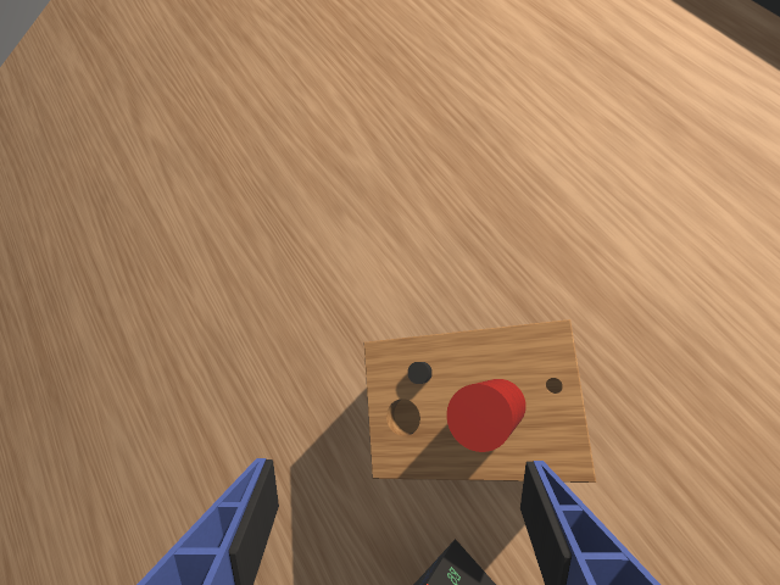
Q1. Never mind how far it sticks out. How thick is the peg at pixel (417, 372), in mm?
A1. 11 millimetres

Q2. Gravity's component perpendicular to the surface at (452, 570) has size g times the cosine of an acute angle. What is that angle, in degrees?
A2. 90 degrees

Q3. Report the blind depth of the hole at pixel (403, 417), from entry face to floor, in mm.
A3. 11 millimetres

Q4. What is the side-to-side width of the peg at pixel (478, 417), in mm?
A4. 23 millimetres

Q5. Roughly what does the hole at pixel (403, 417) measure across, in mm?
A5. 18 millimetres

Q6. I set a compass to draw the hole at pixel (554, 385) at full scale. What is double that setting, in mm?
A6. 7 millimetres

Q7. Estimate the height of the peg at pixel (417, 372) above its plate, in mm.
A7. 7 millimetres

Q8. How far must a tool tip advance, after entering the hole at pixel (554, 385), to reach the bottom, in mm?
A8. 5 millimetres

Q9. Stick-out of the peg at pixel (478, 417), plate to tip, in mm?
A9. 54 millimetres

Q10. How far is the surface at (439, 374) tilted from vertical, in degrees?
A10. 90 degrees

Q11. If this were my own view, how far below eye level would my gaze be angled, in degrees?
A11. 66 degrees

